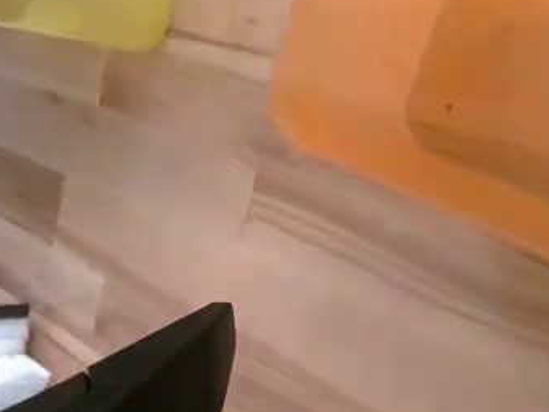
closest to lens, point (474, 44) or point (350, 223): Point (474, 44)
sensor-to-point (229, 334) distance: 10.7 centimetres
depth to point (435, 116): 18.7 centimetres
